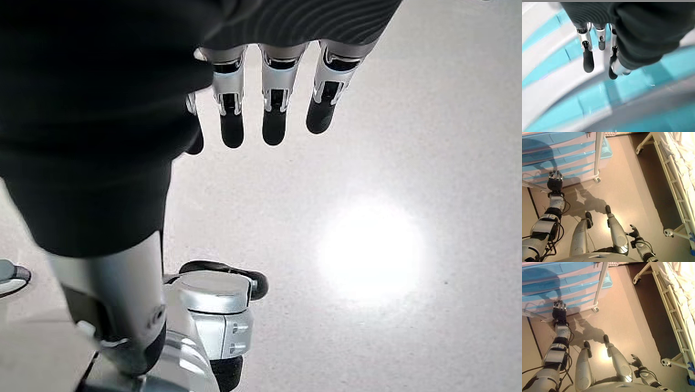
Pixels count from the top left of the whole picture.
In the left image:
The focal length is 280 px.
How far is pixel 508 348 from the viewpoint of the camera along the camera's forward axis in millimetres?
543

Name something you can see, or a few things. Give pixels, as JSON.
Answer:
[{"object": "floor", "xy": [408, 167]}]

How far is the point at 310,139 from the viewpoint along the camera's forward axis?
0.741m

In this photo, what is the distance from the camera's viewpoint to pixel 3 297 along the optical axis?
2.230ft

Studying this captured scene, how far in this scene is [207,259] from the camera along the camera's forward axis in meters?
0.657

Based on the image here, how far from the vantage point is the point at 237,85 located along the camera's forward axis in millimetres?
138

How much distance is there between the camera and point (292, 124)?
0.760m

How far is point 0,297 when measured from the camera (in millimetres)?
679
